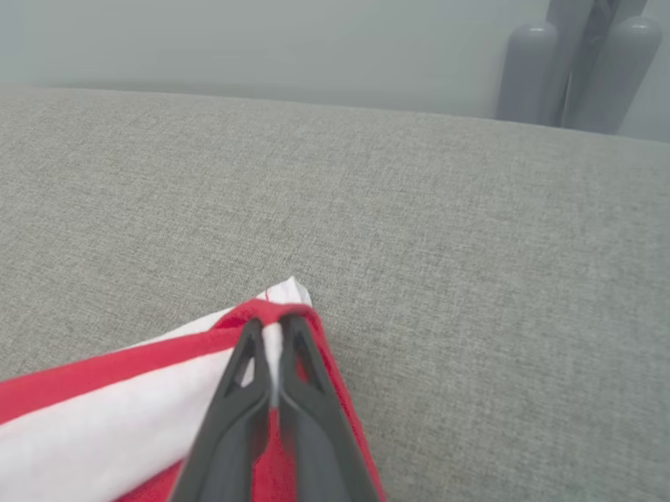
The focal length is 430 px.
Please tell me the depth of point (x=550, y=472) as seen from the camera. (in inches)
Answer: That's 5.1in.
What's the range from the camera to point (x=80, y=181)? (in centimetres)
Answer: The depth is 21.7cm.
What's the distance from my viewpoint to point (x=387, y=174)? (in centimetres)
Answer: It's about 20.5cm away.
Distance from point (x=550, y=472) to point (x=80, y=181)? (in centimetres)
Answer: The distance is about 24.0cm.
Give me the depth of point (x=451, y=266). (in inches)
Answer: Looks like 6.8in.
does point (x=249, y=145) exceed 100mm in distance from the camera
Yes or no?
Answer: yes
